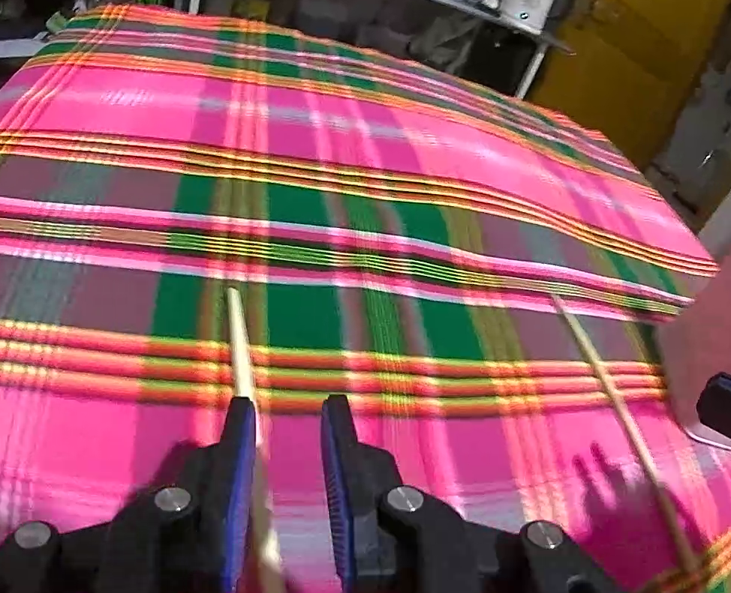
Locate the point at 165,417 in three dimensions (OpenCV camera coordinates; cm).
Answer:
(-7.0, 4.4, 15.0)

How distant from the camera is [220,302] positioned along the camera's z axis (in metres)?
0.192

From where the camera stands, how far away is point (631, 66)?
139.1 cm

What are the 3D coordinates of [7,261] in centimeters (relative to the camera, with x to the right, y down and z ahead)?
(-15.8, -1.6, 16.0)

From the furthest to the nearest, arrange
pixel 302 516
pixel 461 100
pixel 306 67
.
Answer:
pixel 461 100 > pixel 306 67 > pixel 302 516

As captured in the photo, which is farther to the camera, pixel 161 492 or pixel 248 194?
pixel 248 194

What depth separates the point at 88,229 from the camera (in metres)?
0.189

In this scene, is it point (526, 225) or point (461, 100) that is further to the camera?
point (461, 100)

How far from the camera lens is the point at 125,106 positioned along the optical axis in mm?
264

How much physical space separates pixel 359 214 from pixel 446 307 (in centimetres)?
7.4

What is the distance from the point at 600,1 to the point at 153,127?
5.130ft

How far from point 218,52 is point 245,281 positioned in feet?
0.946

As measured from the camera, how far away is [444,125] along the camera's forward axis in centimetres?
39.0

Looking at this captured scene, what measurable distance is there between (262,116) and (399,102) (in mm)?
152

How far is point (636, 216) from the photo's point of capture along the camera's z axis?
17.72 inches

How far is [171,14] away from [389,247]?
39.6 cm

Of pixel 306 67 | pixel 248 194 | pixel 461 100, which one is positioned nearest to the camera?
pixel 248 194

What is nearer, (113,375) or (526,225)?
(113,375)

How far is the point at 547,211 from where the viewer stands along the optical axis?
1.147ft

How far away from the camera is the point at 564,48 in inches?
46.38

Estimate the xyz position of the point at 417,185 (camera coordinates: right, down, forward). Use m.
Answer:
(0.036, -0.073, 0.301)

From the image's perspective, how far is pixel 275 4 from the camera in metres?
1.210

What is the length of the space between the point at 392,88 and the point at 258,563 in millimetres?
421
